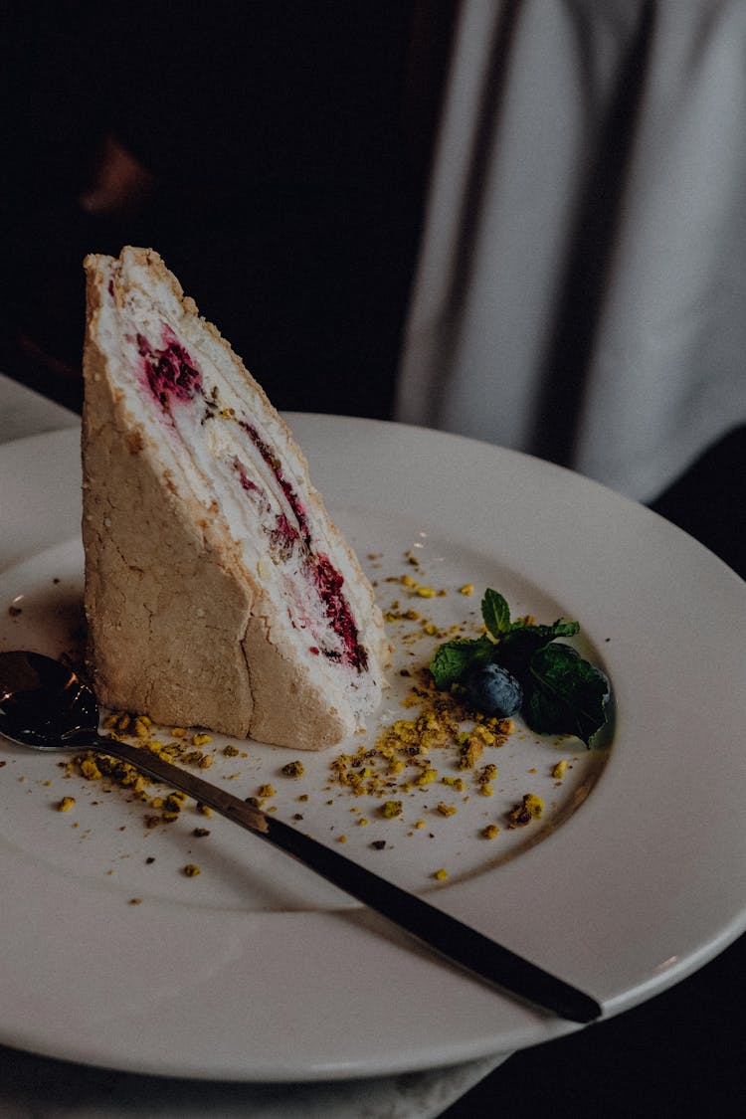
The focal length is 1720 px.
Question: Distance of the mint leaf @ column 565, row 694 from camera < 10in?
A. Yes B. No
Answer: B

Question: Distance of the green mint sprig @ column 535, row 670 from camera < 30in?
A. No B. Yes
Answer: B

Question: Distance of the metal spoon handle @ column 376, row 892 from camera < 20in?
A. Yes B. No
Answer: A

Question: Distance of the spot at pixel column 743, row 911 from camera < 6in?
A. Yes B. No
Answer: B

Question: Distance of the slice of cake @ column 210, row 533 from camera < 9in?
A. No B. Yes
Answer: A

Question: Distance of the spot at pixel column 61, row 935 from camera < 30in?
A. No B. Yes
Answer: B

